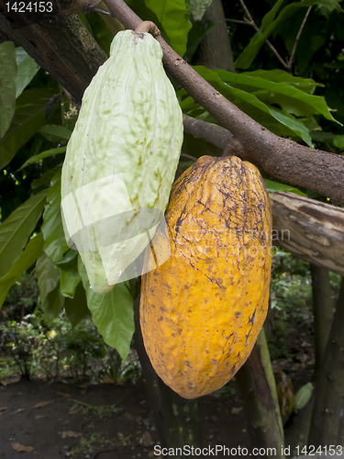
| approx. length of the yellow cacao pod seen at 208,275 | 182 mm |
| the yellow cacao pod seen at 208,275 breadth | 93 mm |
| camera proximity the pale green cacao pod seen at 120,159 vs the green leaf seen at 254,103 | The pale green cacao pod |
| deeper of the yellow cacao pod seen at 208,275 and the thin twig seen at 297,39 | The thin twig |
| the thin twig seen at 297,39 width across | 5 mm |
